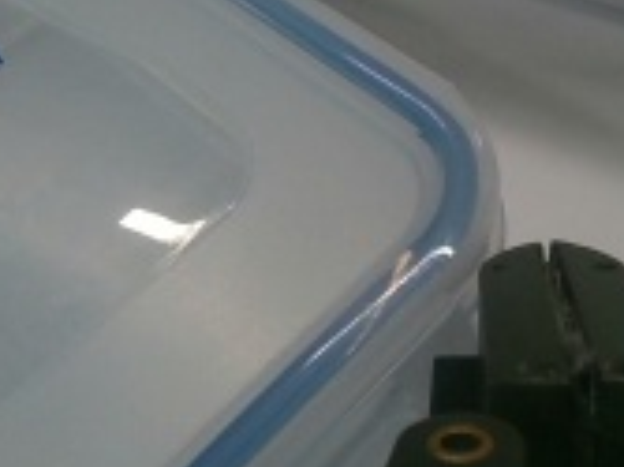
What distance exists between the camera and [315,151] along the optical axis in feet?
0.631

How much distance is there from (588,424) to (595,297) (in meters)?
0.020

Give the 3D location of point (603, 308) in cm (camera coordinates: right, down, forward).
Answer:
(3.2, 0.8, 8.7)

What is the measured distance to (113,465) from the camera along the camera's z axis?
6.69 inches

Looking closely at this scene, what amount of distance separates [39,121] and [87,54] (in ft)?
0.073

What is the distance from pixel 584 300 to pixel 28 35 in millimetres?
196

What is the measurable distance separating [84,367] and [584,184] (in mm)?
114

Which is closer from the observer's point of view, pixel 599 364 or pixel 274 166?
pixel 599 364

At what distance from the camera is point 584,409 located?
7.4cm

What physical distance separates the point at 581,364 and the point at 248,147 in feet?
0.437

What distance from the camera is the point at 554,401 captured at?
7.4cm

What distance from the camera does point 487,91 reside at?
19.0cm

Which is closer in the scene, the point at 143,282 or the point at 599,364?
the point at 599,364

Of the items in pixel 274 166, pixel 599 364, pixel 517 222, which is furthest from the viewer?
pixel 274 166

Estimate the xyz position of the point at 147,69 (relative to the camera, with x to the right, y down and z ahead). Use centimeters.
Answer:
(-4.0, -4.2, 22.2)

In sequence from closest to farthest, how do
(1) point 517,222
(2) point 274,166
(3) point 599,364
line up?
(3) point 599,364 → (1) point 517,222 → (2) point 274,166

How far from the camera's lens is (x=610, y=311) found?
3.38 inches

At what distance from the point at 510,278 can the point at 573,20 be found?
11.5cm

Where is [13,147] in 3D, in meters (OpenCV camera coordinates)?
(-0.073, -0.021, 0.224)

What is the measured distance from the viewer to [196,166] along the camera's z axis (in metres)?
0.202

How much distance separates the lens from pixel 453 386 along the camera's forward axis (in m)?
0.087

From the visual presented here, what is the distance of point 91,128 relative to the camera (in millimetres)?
219

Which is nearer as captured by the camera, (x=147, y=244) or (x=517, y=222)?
(x=517, y=222)
